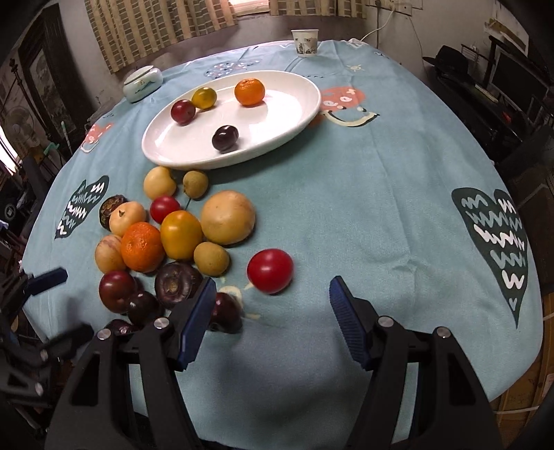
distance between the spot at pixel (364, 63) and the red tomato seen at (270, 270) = 19.7 in
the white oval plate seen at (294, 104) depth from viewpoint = 10.5 in
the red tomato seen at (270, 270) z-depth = 5.3 in
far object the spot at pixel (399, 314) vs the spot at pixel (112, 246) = The spot at pixel (112, 246)
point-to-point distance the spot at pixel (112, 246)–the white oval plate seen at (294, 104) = 11.3 in
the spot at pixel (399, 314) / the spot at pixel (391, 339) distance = 3.0 in
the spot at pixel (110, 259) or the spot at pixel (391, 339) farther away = The spot at pixel (110, 259)
